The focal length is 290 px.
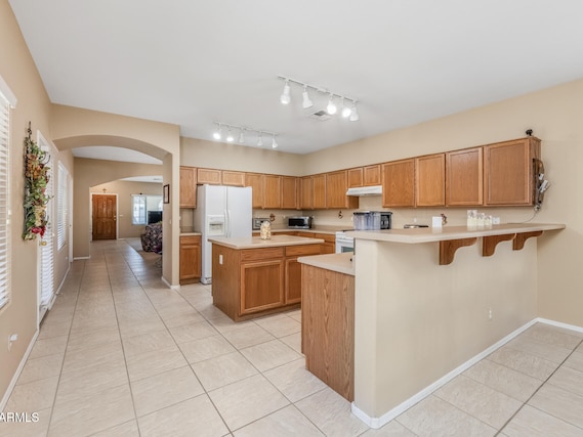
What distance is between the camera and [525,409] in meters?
1.90

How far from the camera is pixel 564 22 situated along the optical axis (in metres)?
2.20

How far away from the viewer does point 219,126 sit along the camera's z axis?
188 inches

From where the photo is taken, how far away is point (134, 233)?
13010mm

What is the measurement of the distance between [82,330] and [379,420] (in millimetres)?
3175

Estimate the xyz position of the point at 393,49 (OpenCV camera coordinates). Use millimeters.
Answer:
(918, -1514, 2585)

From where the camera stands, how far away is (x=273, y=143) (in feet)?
17.9

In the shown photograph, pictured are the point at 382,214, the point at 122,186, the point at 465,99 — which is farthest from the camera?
the point at 122,186

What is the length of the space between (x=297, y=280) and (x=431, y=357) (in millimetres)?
1989

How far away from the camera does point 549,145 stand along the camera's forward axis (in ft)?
10.8

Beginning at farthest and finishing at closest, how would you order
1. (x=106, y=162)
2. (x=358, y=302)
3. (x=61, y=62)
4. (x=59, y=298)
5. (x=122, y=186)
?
(x=122, y=186)
(x=106, y=162)
(x=59, y=298)
(x=61, y=62)
(x=358, y=302)

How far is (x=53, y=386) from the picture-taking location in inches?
85.7

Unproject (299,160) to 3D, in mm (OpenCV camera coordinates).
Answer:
(203, -1431, 7092)

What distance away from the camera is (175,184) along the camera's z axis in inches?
192

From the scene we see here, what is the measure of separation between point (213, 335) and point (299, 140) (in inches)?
159

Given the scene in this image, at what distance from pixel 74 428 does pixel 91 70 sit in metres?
3.15

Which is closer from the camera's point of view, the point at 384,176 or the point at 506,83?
the point at 506,83

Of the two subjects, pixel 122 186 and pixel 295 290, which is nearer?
pixel 295 290

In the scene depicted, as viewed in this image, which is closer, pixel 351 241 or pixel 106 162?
pixel 351 241

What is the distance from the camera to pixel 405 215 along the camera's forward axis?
4959 mm

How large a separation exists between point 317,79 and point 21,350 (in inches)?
145

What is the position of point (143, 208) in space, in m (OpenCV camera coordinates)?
(-6.61, -0.46, 13.05)

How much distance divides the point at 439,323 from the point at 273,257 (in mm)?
1984
